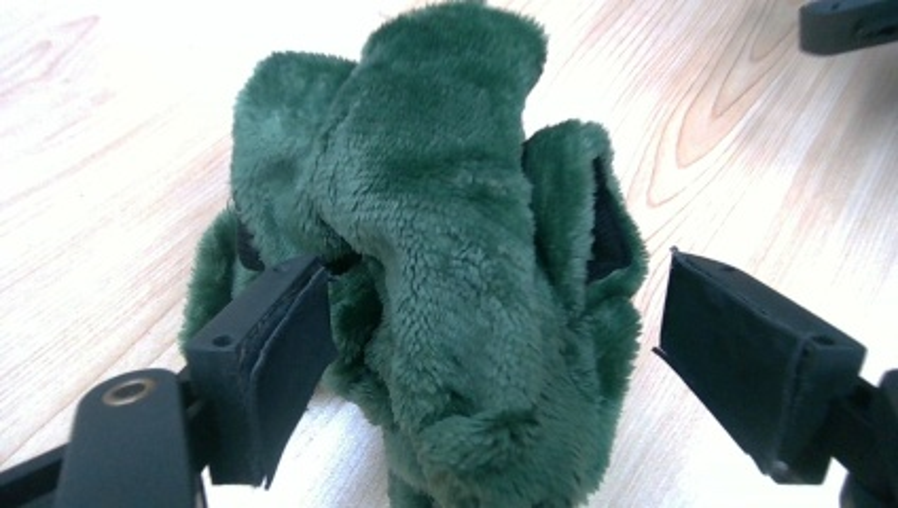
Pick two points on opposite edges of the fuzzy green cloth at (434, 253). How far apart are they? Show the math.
Actual span ≈ 10.2 cm
Edges: (232, 201), (634, 305)
Span in pixels = sqrt((634 - 232)^2 + (305 - 201)^2) = 415 px
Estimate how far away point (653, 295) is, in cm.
19.0
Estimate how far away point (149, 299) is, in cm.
17.7
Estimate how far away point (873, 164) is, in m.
0.224
